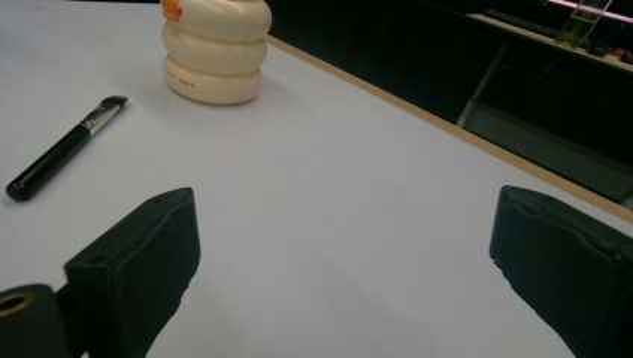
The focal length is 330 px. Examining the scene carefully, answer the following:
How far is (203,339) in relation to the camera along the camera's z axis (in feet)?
0.501

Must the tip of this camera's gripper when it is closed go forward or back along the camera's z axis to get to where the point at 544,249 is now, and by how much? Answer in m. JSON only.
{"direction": "back", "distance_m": 0.041}

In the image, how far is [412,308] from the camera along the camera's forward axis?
19.5cm

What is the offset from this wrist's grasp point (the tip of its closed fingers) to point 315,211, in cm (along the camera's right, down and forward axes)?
(-0.9, 1.8, 13.1)

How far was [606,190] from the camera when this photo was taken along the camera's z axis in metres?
1.425

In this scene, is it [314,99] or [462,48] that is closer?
[314,99]

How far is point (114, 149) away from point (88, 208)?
63 mm

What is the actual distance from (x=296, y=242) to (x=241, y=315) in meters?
0.062

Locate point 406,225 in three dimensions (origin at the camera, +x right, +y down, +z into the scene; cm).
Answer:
(7.2, 3.7, 25.6)

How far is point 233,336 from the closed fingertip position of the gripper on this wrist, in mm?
97

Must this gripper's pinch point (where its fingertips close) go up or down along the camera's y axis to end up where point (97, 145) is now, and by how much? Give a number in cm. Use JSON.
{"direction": "up", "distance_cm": 3.2}

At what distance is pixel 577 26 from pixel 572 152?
659 mm

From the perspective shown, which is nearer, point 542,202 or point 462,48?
point 542,202

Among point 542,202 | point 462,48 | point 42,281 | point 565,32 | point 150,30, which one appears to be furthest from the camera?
point 462,48

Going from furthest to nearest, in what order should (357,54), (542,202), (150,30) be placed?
(357,54) > (150,30) > (542,202)

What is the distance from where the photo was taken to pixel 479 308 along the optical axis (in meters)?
0.207

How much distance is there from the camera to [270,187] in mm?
253

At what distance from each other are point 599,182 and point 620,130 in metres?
0.238

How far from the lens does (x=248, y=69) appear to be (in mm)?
325

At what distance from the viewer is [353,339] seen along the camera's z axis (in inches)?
6.71

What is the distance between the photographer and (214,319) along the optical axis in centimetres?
16.1

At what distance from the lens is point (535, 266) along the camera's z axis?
74 mm

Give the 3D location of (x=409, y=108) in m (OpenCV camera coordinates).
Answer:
(0.151, -0.114, 0.523)

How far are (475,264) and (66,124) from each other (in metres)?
0.330

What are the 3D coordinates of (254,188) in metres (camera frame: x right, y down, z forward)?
(-0.047, 0.008, 0.247)

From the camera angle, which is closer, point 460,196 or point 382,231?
point 382,231

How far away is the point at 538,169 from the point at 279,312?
43.2cm
